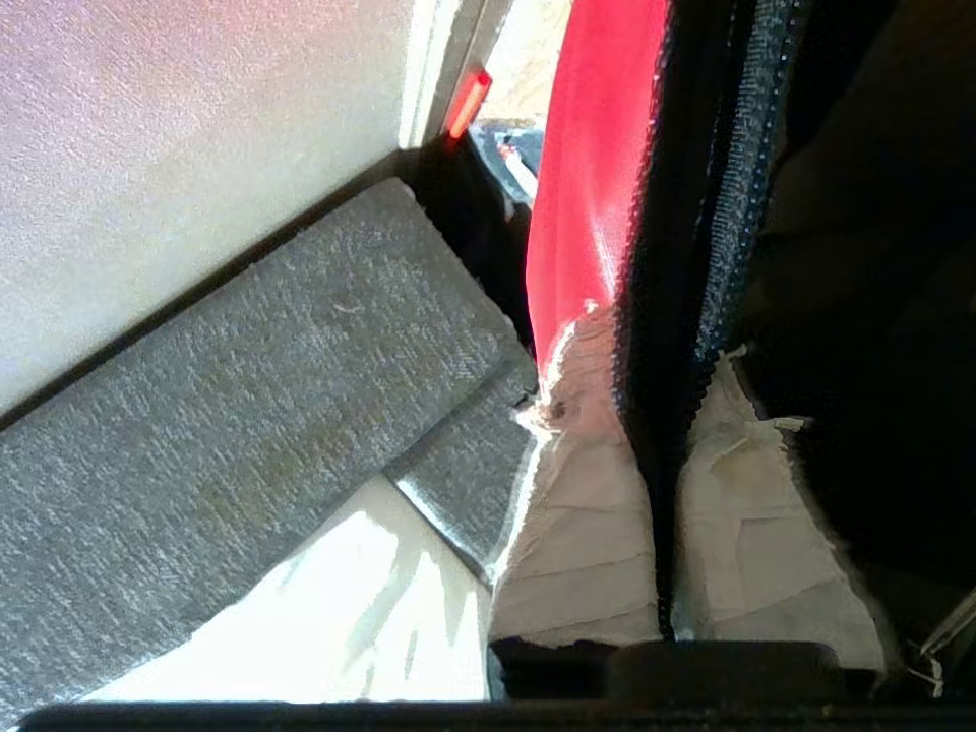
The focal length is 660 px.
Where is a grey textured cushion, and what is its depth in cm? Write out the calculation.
Pixel: (119, 514)
Opposite edges: (109, 360), (255, 579)
Span in pixels = sqrt((255 - 109)^2 + (579 - 360)^2) = 263 px
Real span: about 26.4 cm
Distance = focal length * real span / span in pixels = 660 * 26.4 / 263 = 66.3 cm
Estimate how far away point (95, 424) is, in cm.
62.5
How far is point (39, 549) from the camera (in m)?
0.617
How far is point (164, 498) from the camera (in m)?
0.645
